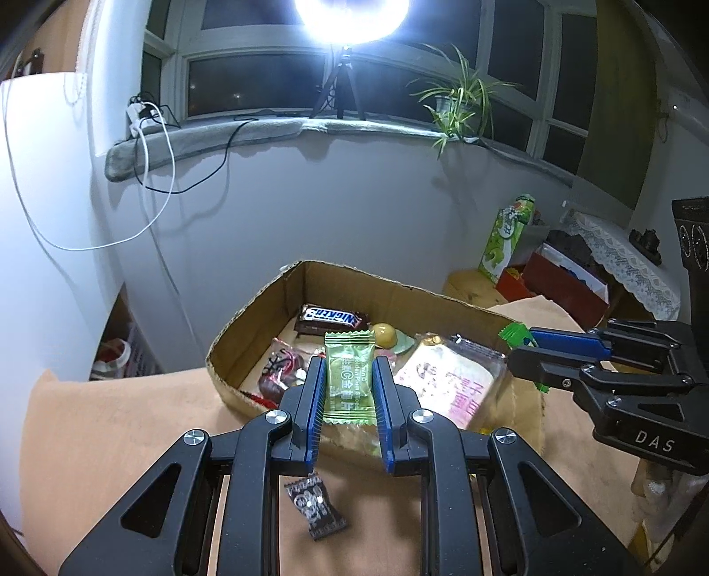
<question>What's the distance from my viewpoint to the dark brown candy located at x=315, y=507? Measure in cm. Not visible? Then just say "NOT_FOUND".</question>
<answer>Roughly 14.8 cm from the viewpoint.</answer>
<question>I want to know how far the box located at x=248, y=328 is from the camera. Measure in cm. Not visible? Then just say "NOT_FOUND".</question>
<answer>The box located at x=248, y=328 sits about 23.1 cm away.</answer>
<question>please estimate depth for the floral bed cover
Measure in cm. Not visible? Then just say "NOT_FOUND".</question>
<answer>NOT_FOUND</answer>
